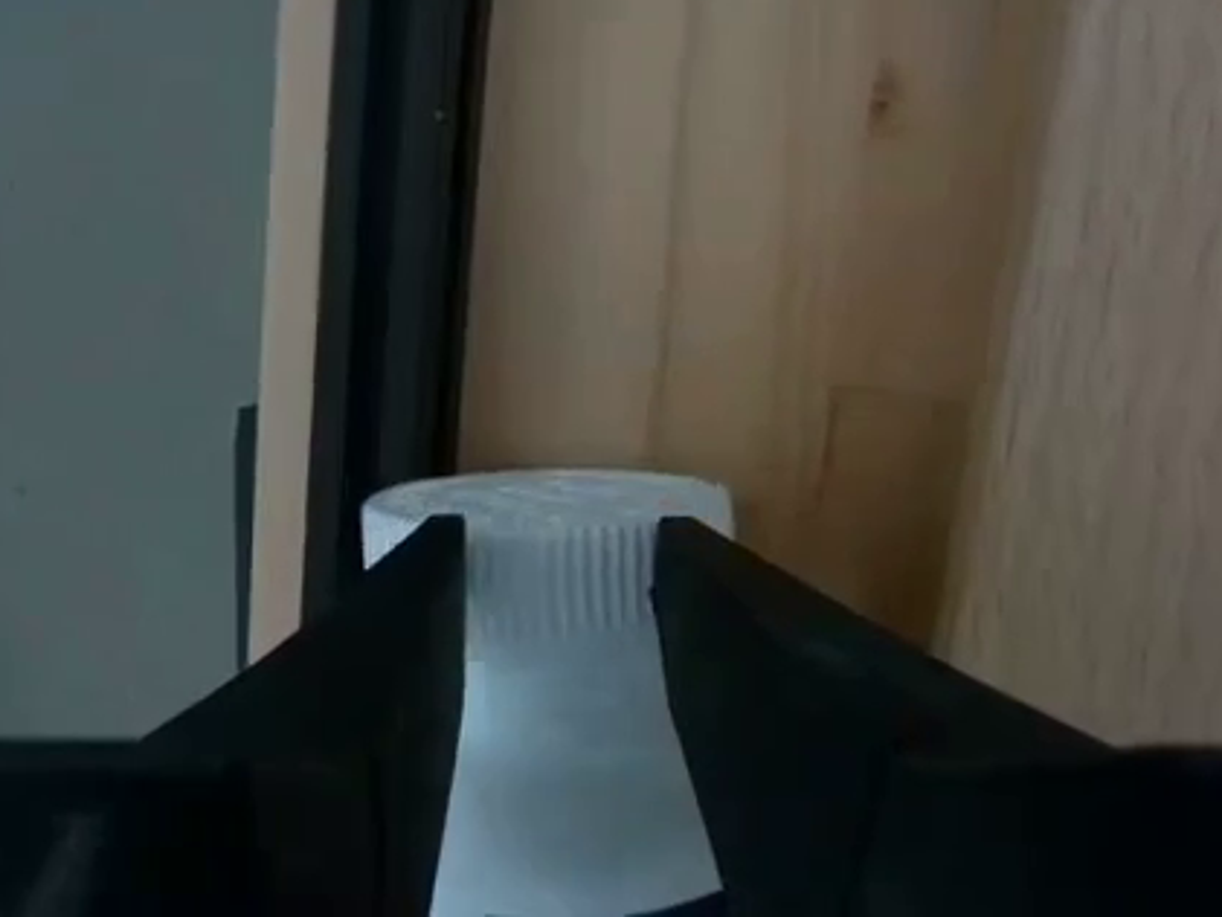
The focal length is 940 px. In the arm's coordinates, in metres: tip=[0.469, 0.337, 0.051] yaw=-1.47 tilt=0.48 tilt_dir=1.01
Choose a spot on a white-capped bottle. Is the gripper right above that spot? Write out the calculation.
White-capped bottle: pixel (544, 602)
Going straight down, the gripper lands at: (578, 567)
Offset right in the image ~ -0.002 m
Offset up in the image ~ -0.004 m
Image right, in the arm's axes = (cos(yaw), sin(yaw)) = (cos(-1.47), sin(-1.47)) = (0.101, -0.995)
Image up, in the arm's axes = (-sin(yaw), cos(yaw)) = (0.995, 0.101)
Move = offset right * image right + offset up * image up = -0.002 * (0.101, -0.995) + (-0.004) * (0.995, 0.101) = (-0.004, 0.002) m
New position = tip + move = (0.469, 0.337) + (-0.004, 0.002) = (0.465, 0.339) m
Distance to move = sqrt((-0.004)**2 + 0.002**2) = 0.004 m
Lined up (within 0.02 m)? 0.004 < 0.02, so yes
